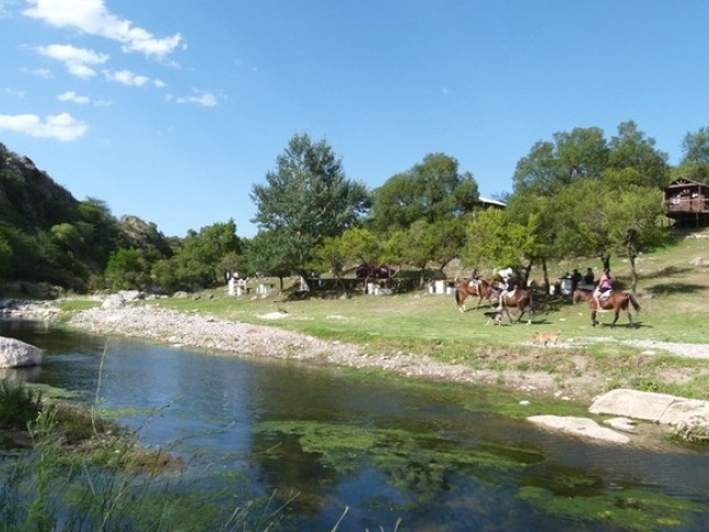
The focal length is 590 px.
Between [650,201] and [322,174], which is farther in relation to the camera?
[322,174]

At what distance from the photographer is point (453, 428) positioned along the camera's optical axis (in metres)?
15.5

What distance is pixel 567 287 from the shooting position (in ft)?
138

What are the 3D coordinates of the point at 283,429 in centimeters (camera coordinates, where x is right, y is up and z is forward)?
(-178, -410, 1481)

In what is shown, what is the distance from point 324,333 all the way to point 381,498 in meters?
20.8

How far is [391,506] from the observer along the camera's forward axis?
995 centimetres

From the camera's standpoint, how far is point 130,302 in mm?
63613

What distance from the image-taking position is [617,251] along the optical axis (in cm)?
4017

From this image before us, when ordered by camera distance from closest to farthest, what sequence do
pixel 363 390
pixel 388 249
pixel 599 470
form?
1. pixel 599 470
2. pixel 363 390
3. pixel 388 249

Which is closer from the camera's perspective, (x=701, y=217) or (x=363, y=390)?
(x=363, y=390)

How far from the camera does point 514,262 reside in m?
38.3

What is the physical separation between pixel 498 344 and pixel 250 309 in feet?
94.3

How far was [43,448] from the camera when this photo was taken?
171 inches

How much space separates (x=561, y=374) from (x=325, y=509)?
1396 centimetres

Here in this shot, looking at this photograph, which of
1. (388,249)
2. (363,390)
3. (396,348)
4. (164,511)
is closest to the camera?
(164,511)

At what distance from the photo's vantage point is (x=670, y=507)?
10.3 m

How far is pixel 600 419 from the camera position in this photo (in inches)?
640

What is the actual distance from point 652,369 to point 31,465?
2016cm

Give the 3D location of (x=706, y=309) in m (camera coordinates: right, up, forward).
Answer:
(19.12, -2.34, 32.87)

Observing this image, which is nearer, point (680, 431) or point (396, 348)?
point (680, 431)

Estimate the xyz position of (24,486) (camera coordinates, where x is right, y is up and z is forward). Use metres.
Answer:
(-4.23, -2.83, 7.46)

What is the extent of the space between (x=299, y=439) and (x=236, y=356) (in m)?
15.3

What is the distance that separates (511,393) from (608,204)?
2433cm
